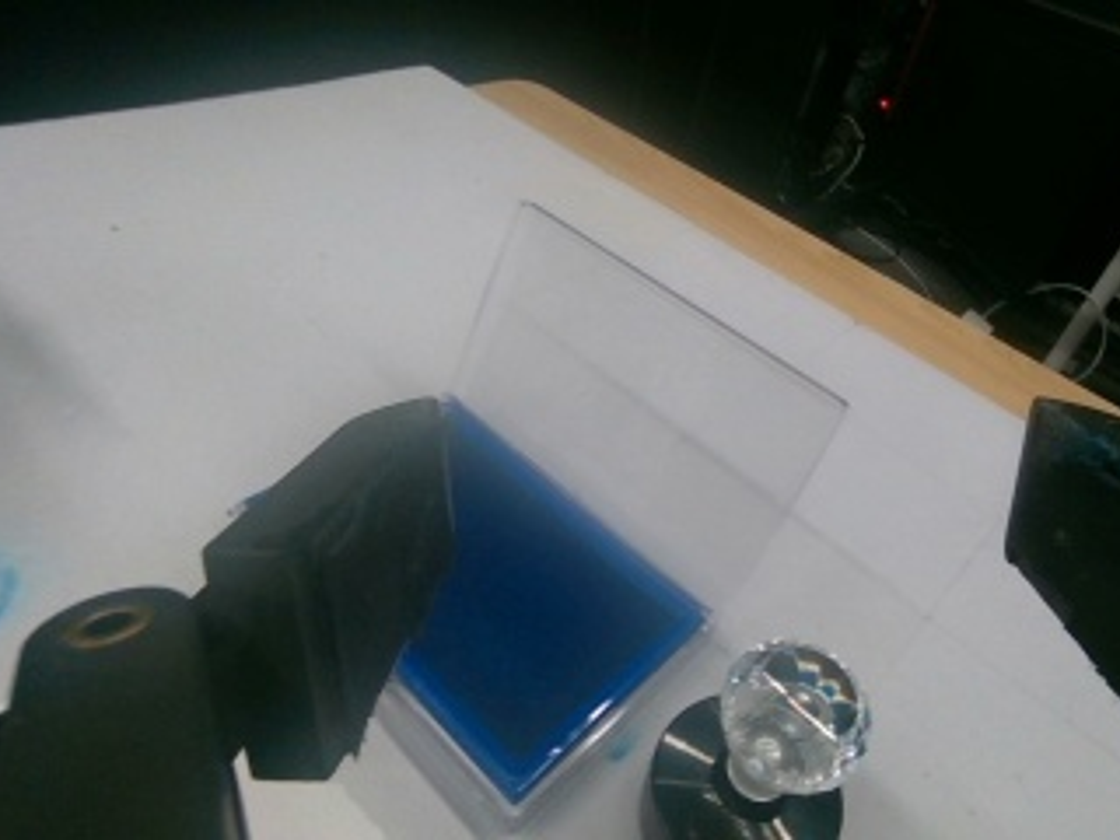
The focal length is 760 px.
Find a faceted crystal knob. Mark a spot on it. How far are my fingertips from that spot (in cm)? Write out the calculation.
Where the fingertips would meet: at (730, 464), depth ≈ 11.2 cm
Faceted crystal knob: at (754, 750), depth ≈ 16.7 cm
Ahead = object depth - fingertip depth = 16.7 - 11.2 = 5.5 cm
Right of the fingertips ≈ 1.0 cm
Down from the fingertips ≈ 6.6 cm
Distance = sqrt(ahead^2 + right^2 + down^2) = sqrt(5.5^2 + 1.0^2 + 6.6^2) = 8.6 cm
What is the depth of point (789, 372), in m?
0.229
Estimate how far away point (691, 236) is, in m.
0.464
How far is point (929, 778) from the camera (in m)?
0.237
